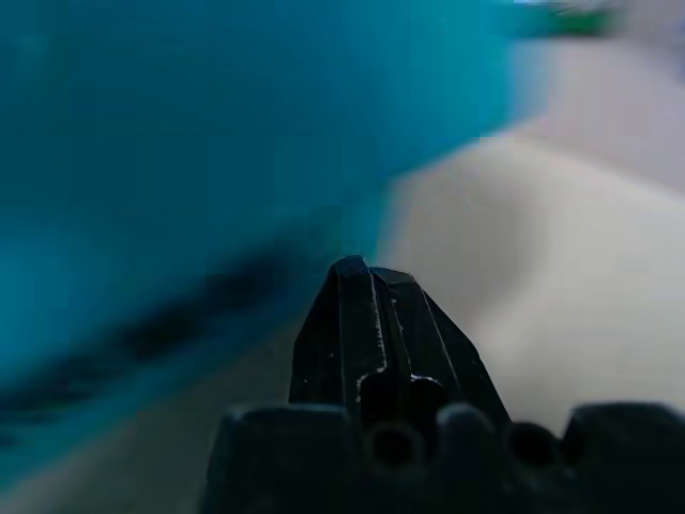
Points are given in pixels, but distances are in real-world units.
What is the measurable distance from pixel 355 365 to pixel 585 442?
3.2 cm

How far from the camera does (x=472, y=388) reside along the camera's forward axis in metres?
0.063

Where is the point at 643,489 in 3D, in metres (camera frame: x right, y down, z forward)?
(0.035, 0.026, 0.047)

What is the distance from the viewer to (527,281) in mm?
138

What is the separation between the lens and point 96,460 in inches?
3.53

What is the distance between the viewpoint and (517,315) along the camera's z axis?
129mm

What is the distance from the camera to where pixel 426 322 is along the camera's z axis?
74 millimetres

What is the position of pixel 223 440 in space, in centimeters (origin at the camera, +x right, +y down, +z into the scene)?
(-1.3, 2.2, 4.9)

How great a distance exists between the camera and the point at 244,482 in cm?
4.8

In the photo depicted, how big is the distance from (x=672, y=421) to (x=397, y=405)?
0.036 m

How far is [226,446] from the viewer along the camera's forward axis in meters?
0.049

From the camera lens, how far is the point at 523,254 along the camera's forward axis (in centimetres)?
14.5

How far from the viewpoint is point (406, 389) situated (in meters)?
0.065

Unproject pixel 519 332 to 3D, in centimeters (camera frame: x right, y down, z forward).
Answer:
(5.4, 2.2, 12.5)

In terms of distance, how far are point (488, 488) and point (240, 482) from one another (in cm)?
3.0
